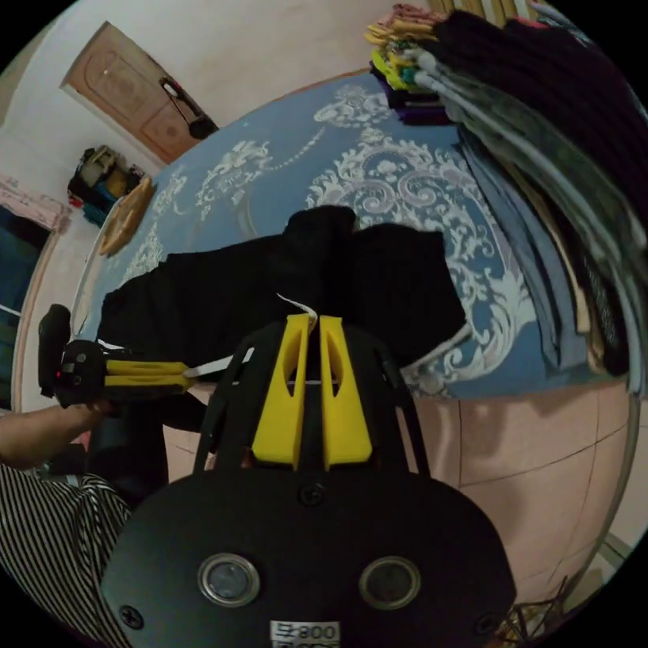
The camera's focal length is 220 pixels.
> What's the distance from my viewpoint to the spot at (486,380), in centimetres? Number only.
22.4
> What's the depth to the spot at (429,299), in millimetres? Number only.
249
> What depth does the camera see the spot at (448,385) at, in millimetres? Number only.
245
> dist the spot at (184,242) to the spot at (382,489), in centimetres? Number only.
68.2
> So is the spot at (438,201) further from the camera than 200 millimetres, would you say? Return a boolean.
true
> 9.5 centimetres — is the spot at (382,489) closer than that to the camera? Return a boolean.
true
